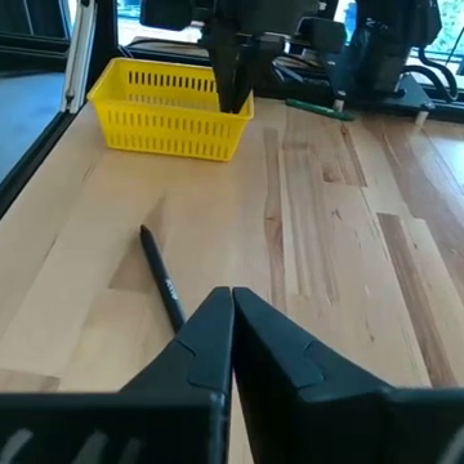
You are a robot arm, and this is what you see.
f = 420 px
breadth of the yellow bin: 147 mm.
the black pen depth: 283 mm.
